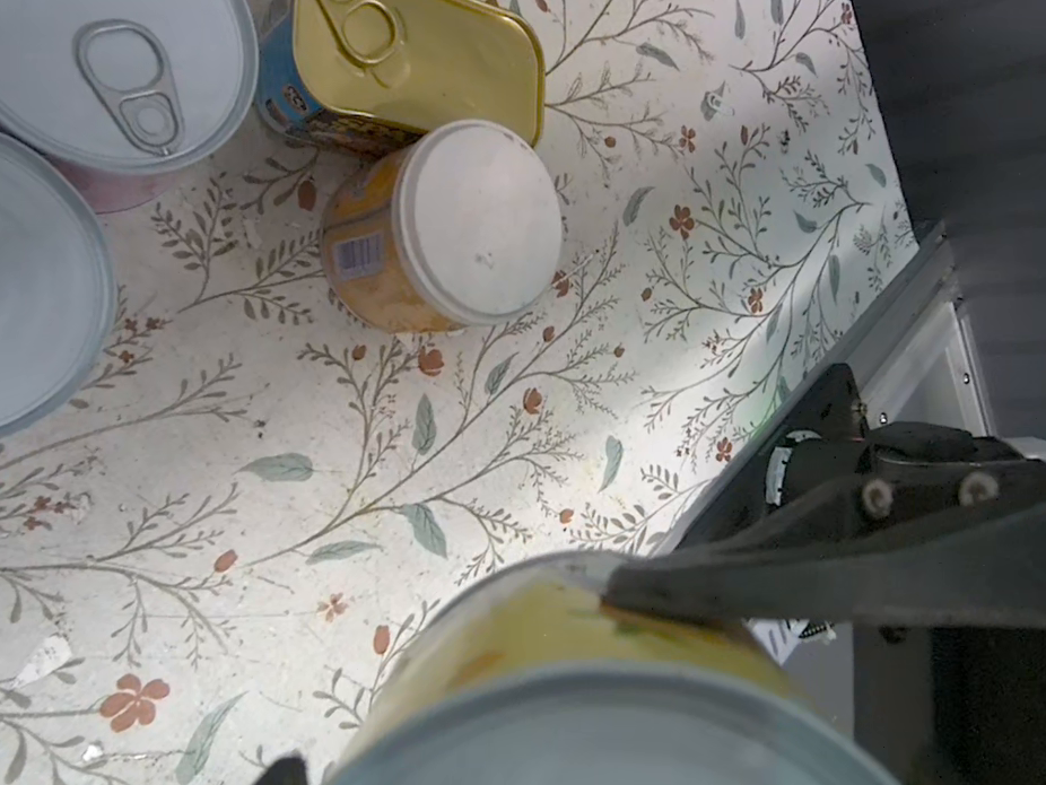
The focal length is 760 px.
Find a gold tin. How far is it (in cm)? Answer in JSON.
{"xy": [391, 58], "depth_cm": 26.9}
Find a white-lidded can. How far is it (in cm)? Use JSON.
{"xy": [90, 15], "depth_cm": 19.9}
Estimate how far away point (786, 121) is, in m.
0.510
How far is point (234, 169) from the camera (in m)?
0.279
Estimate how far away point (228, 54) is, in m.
0.221
